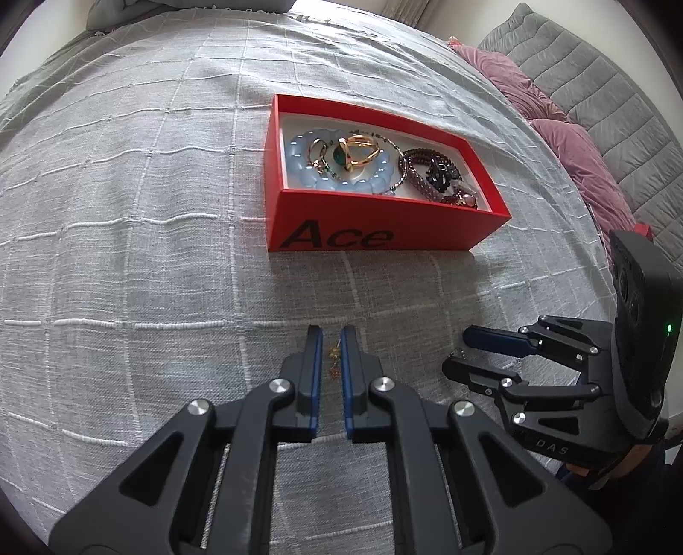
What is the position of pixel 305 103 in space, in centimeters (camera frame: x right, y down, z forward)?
(-1.7, -11.4, 15.6)

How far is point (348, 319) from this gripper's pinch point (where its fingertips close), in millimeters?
28

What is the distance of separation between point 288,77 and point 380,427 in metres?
0.35

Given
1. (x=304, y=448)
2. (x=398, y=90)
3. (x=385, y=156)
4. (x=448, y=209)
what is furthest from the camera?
(x=398, y=90)

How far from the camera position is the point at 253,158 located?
188 millimetres

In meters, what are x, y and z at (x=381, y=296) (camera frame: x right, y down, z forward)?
(0.033, 0.018, 0.167)

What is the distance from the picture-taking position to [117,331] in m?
0.11

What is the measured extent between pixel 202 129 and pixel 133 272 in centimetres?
13.8

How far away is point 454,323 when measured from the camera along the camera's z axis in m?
0.18

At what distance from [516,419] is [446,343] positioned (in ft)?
0.27

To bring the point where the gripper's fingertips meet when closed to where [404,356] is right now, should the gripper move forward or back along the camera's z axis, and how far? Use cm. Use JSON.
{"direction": "forward", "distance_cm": 2.6}

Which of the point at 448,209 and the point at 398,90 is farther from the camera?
the point at 398,90

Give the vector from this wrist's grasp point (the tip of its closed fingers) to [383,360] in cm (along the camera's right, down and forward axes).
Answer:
(3.3, 2.1, 2.2)

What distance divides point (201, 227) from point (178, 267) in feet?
0.10

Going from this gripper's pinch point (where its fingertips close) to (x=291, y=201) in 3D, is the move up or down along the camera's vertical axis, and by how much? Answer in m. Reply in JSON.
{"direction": "up", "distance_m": 0.066}

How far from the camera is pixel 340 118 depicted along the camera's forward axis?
17.1 cm

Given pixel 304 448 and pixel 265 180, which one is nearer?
pixel 304 448

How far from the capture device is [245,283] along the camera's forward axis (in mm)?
146

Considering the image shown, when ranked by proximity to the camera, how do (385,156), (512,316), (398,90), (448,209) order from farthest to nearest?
(398,90)
(512,316)
(385,156)
(448,209)

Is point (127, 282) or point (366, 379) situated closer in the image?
point (366, 379)

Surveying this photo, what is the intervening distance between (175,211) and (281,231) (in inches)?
3.08

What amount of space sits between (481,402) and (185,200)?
10.25 inches

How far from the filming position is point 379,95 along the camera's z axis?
0.982ft

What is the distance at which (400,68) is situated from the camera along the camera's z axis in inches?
16.20

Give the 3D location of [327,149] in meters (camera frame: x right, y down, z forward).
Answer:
(-0.002, -0.077, 0.158)

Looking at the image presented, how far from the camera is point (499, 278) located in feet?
0.70

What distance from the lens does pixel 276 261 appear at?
158mm
